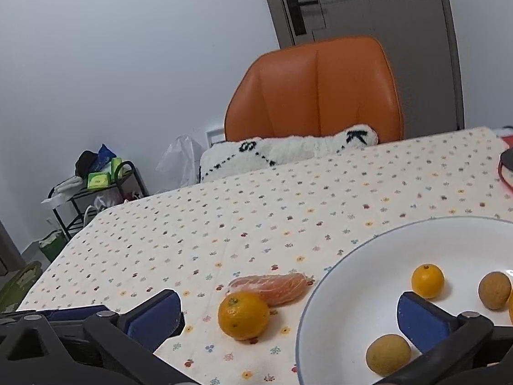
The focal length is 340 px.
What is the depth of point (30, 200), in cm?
206.1
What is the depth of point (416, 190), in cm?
37.6
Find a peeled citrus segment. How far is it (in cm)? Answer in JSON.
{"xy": [273, 288], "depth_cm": 27.3}
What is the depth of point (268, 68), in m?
0.841
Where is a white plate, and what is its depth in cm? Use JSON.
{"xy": [459, 239], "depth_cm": 24.5}
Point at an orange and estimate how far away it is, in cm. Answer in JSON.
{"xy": [244, 315], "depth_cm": 24.2}
